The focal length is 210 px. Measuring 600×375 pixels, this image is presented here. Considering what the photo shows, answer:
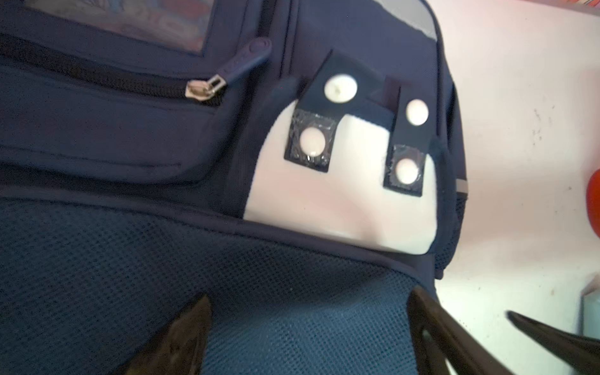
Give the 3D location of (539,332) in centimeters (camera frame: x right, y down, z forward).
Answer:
(12.5, 7.1, 11.2)

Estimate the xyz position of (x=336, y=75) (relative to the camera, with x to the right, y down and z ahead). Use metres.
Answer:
(0.017, -0.048, 0.097)

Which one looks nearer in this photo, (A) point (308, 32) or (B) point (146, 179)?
(B) point (146, 179)

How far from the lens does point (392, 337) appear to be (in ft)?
0.360

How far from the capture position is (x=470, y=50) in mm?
269

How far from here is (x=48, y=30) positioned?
0.312ft

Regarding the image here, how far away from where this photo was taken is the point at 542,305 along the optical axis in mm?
280

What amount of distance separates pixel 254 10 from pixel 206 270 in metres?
0.131

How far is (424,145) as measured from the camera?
0.127 metres

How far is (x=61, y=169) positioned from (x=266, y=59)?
3.95 inches

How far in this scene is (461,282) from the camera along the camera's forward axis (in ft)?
0.811

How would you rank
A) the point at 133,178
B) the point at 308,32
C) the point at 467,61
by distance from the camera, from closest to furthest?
1. the point at 133,178
2. the point at 308,32
3. the point at 467,61

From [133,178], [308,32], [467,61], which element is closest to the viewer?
[133,178]

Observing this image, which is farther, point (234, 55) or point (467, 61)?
point (467, 61)

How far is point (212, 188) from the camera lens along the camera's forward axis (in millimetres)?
105

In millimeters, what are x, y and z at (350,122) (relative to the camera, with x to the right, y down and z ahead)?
(28, -34, 117)

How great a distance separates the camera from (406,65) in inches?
5.71

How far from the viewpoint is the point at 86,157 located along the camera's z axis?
3.51 inches

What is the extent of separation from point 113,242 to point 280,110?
0.089 m

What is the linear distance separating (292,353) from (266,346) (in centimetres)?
1.3

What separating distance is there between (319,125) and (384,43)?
82 millimetres

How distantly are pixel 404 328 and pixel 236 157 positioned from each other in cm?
11.8
